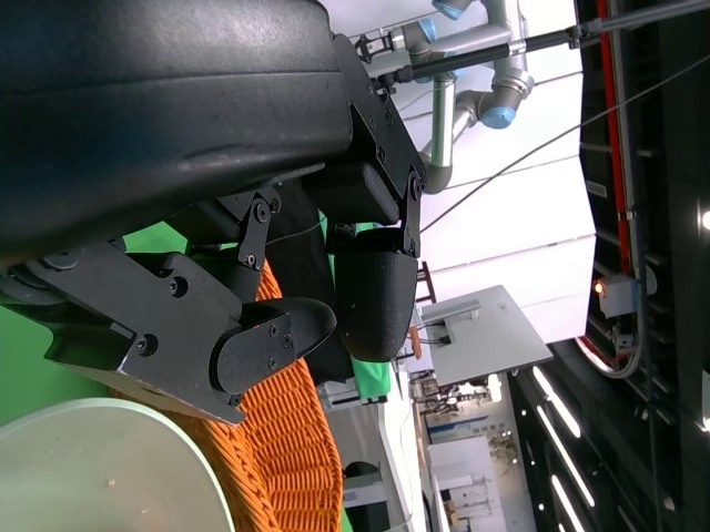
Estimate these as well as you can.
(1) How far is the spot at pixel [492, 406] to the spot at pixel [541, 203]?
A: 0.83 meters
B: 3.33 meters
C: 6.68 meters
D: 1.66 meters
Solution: B
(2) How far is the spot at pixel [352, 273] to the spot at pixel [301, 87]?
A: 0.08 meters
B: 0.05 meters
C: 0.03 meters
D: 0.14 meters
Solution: A
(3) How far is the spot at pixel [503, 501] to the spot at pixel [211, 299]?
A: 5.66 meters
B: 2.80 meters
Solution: A
